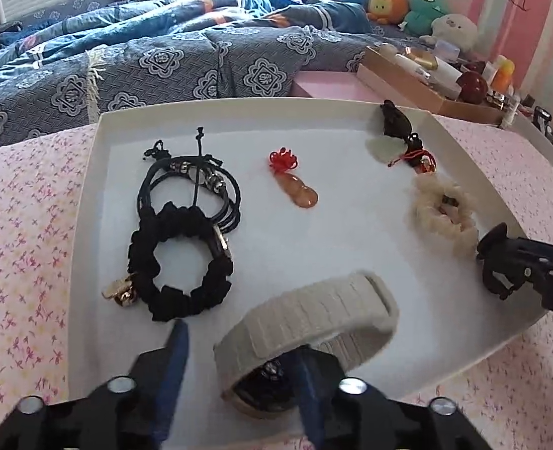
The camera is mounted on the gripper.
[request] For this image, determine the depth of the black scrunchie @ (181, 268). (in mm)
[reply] 173
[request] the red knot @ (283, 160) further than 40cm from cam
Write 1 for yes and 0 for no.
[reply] 0
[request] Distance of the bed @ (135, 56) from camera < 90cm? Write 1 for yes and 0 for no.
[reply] 1
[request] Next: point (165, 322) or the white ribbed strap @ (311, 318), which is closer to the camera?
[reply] white ribbed strap @ (311, 318)
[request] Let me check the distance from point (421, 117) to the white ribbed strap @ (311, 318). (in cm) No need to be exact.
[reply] 30
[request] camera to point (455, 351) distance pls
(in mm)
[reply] 167
